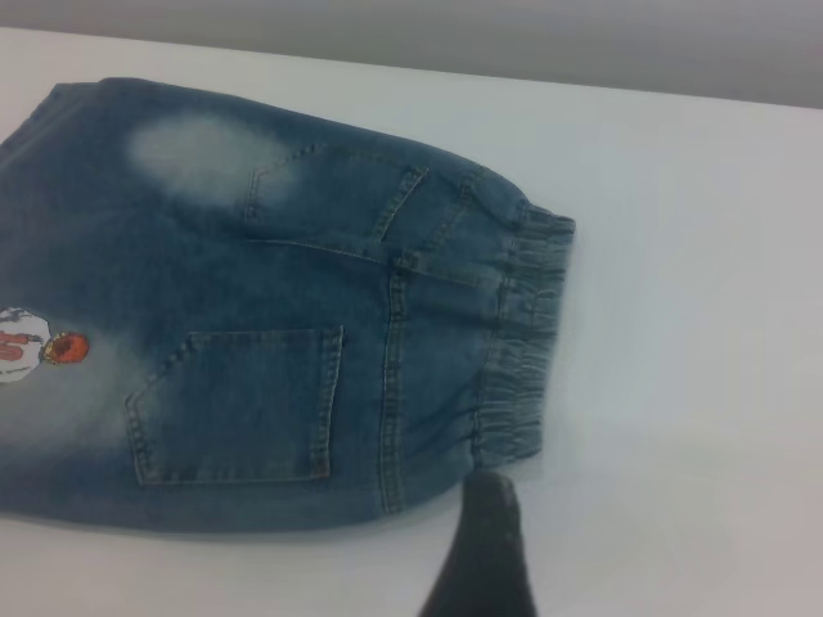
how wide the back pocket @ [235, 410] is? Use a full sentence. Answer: In reality, the back pocket @ [235, 410] is 13.2 cm wide.
